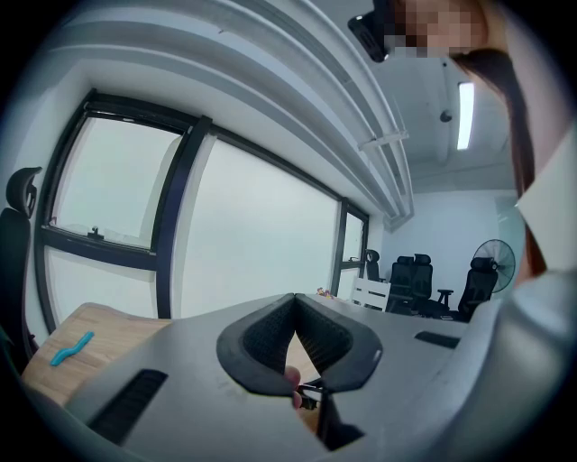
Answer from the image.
Comparing how far pixel (301, 232) and pixel (243, 207) are from the camera, the farther is pixel (301, 232).
From where the picture was taken, pixel (410, 244) is about 2.21 meters away.
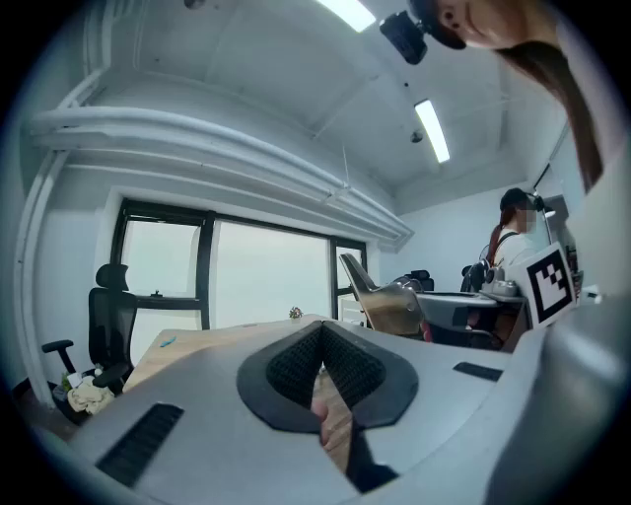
Comparing how far pixel (191, 196) and pixel (367, 224) are from the camera, the farther is pixel (367, 224).
From where the picture was taken, pixel (385, 294) is about 0.14 meters away.
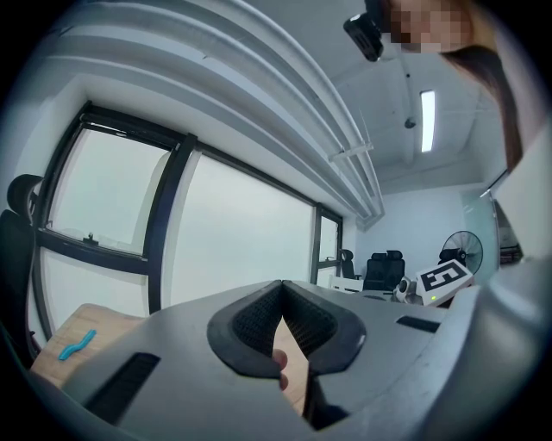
Comparing how far pixel (163, 225) and pixel (246, 169) are from the camera, the farther is pixel (246, 169).
From where the picture was taken, pixel (178, 217) is about 0.75 meters away.
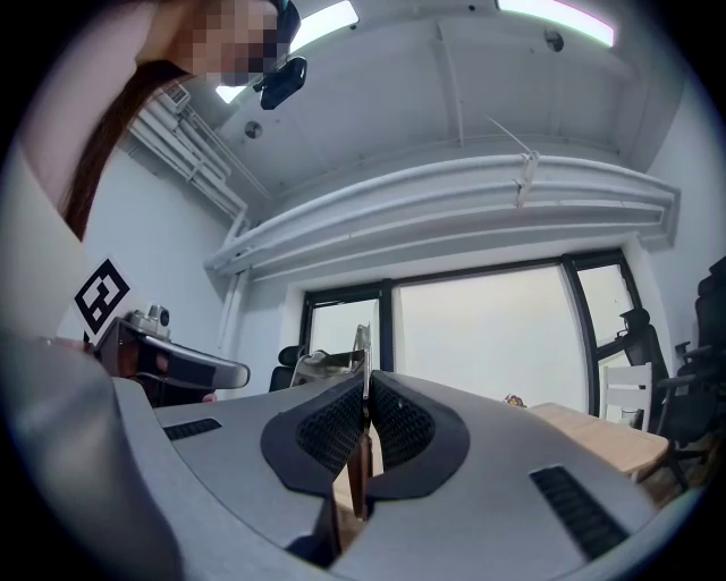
Comparing how far pixel (481, 370) and pixel (464, 270) are from the camera, the farther is pixel (464, 270).
From where the picture was taken, pixel (354, 308) is about 1.59 meters away.
